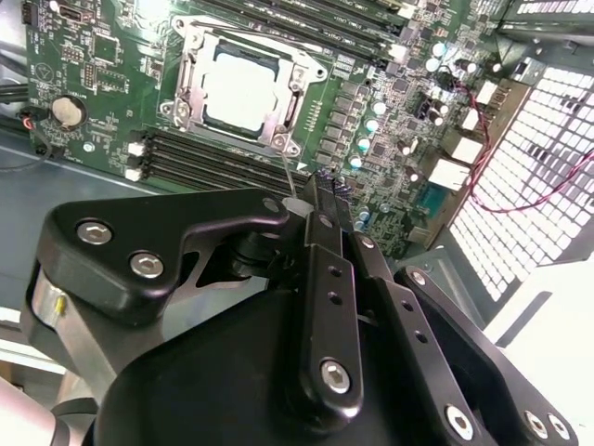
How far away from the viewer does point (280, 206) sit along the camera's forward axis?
0.376ft

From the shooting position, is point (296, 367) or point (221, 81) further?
point (221, 81)

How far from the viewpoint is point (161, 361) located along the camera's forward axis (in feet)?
0.20

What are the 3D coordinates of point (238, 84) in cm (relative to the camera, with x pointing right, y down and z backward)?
(-3.7, -8.9, -24.0)

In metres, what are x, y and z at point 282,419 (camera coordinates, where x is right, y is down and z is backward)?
(-0.002, 0.033, -0.061)

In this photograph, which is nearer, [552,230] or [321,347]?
[321,347]

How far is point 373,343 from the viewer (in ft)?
0.28

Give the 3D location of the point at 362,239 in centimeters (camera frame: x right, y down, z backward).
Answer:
(2.3, 0.6, -12.6)

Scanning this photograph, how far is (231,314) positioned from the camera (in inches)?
3.06

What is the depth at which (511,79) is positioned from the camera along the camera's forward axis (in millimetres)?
225

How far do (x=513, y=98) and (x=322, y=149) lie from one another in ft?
0.41

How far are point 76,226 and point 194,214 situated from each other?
0.03m

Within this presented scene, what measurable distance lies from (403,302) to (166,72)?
0.737 feet

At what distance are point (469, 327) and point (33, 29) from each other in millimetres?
298

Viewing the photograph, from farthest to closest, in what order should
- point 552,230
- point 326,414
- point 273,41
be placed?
point 273,41 → point 552,230 → point 326,414

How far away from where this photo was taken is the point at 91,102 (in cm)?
25.7

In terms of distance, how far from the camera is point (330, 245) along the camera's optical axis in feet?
0.35

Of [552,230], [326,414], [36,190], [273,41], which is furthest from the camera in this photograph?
[36,190]

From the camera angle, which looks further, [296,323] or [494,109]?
[494,109]

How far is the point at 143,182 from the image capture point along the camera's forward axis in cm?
28.5

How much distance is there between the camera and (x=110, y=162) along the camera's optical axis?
10.96 inches

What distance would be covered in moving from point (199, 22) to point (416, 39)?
0.446ft

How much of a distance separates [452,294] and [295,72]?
0.17 m
